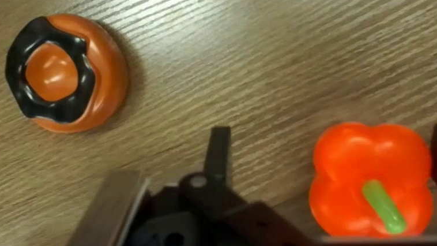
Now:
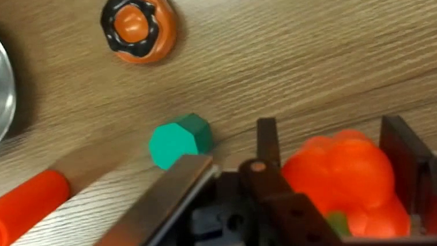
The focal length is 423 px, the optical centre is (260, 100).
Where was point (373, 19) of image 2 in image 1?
[428, 27]
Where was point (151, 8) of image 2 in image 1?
[82, 45]
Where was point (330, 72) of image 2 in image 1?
[370, 116]
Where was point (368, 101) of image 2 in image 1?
hidden
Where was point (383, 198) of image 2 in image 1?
moved
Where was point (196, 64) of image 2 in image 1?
[161, 124]
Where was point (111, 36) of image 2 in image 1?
[22, 94]
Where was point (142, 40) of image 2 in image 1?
[70, 96]
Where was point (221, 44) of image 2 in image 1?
[197, 90]
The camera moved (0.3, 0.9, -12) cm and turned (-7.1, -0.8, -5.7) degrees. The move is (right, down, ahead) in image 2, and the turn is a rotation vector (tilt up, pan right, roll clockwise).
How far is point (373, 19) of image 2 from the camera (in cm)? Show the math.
Same point in image 1: (428, 27)
Lens distortion: small
With the camera's turn undone = (428, 27) rotated by (7.1, 0.8, 5.7) degrees = (449, -11)
Parallax in x = 449 − 373 = 76 px
Pixels from centre = 449 − 260 = 189 px
Depth = (focal length × move right − pixels from centre × move ahead) / parallax = (423 × 0.3 − 189 × (-12)) / 76 = (126.9 − (-2268)) / 76 = 2394.9 / 76 = 31.5 cm
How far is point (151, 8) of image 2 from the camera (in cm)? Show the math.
Same point in image 1: (82, 45)
Lens distortion: small
With the camera's turn undone = (82, 45) rotated by (7.1, 0.8, 5.7) degrees = (93, -27)
Parallax in x = 93 − 151 = -58 px
Pixels from centre = 93 − 260 = -167 px
Depth = (focal length × move right − pixels from centre × move ahead) / parallax = (423 × 0.3 − (-167) × (-12)) / (-58) = (126.9 − 2004) / (-58) = -1877.1 / (-58) = 32.4 cm
